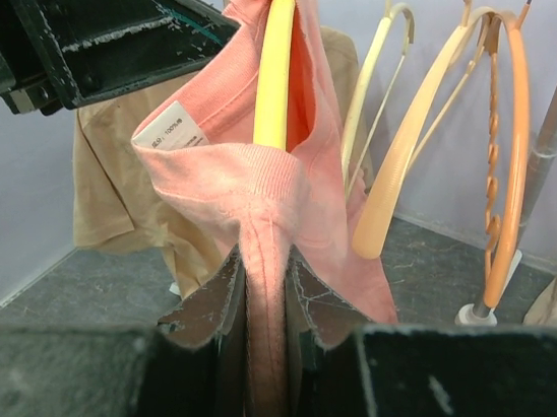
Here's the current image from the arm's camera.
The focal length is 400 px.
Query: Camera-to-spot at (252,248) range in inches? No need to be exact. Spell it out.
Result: five inches
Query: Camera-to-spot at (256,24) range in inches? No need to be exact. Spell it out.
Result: seven inches
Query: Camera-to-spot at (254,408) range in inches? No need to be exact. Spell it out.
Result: four inches
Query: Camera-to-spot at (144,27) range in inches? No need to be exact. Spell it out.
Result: seven inches
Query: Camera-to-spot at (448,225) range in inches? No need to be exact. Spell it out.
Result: thirty-one inches
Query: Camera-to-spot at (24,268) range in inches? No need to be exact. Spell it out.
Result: thirty-three inches
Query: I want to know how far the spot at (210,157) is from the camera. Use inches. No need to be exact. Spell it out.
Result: five inches
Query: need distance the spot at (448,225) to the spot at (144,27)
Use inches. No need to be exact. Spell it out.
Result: thirty inches
